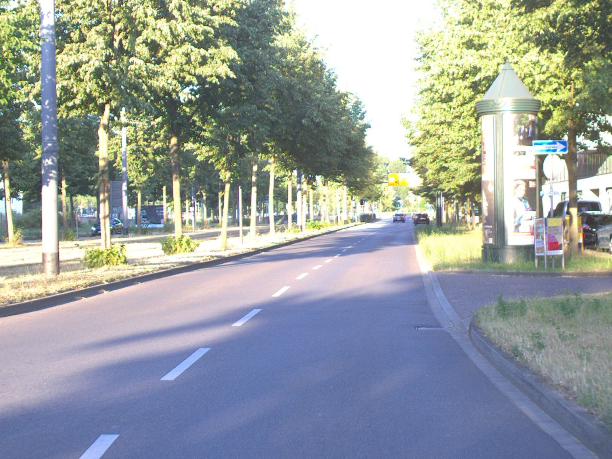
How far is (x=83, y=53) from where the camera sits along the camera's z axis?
30.9 metres

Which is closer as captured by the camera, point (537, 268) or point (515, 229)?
point (537, 268)

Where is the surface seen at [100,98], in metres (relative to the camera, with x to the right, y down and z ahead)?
(-4.70, -2.97, 31.06)

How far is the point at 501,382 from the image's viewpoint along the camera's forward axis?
40.5ft

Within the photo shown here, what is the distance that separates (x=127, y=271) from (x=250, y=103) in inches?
644

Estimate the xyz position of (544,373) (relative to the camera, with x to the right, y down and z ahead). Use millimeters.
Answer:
(2029, 1213, 11558)

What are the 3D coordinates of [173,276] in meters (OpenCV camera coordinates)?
(-2.99, 1.05, 30.54)

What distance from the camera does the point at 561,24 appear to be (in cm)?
2164

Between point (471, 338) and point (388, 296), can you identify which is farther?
point (388, 296)

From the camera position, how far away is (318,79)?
62.1 meters

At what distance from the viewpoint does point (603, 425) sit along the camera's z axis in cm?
867

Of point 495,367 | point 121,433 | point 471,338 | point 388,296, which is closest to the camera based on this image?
point 121,433

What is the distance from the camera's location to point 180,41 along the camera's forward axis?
1226 inches

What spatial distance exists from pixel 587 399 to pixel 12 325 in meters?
10.1

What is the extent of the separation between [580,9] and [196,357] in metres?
9.90

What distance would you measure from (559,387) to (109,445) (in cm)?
371

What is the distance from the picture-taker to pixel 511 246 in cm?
3583

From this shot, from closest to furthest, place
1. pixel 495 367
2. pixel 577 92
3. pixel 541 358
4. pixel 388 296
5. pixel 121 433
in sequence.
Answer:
pixel 121 433, pixel 541 358, pixel 495 367, pixel 388 296, pixel 577 92

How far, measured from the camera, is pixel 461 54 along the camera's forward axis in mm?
42360

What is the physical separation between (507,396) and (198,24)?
2124 centimetres

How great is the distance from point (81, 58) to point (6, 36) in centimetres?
855

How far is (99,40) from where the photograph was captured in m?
30.8

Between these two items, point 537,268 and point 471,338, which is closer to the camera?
point 471,338
